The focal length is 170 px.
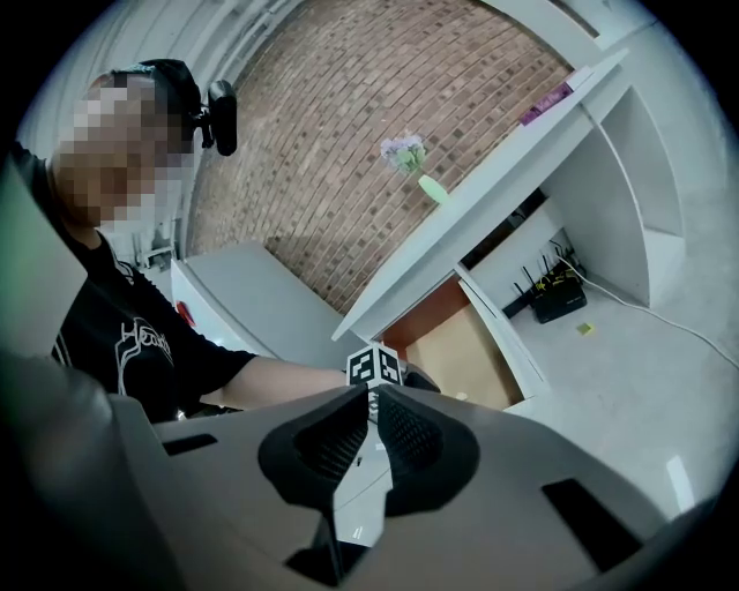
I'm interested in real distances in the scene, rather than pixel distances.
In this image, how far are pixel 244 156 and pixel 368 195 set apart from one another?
3.285 feet

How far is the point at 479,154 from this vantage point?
639 mm

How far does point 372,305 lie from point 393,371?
0.642 ft

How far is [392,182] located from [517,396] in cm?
97.6

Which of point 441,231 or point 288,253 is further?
point 288,253

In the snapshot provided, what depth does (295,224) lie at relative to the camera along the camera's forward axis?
103.1 centimetres

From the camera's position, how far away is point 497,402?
0.278 metres

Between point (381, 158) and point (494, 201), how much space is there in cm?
73.8

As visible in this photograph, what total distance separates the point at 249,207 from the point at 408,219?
1119 mm

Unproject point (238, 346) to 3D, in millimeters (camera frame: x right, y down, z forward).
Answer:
(-581, 235, 641)

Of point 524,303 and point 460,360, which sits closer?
point 460,360

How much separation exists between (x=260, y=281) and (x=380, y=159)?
92.3cm

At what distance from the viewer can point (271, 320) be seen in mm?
779

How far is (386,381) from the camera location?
0.739 ft

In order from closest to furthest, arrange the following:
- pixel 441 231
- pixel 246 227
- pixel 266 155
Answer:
pixel 441 231 < pixel 266 155 < pixel 246 227

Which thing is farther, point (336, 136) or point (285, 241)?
point (285, 241)

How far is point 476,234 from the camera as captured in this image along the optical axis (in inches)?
12.43

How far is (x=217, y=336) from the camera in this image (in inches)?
26.13

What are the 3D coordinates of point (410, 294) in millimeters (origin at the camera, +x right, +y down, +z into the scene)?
(95, 3, 406)

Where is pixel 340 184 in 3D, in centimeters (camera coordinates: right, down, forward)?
(-17.0, -61.1, 86.8)

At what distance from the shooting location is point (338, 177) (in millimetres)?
853

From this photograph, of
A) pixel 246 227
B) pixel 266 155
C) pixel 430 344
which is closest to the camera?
pixel 430 344

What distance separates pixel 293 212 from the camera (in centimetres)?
99.8
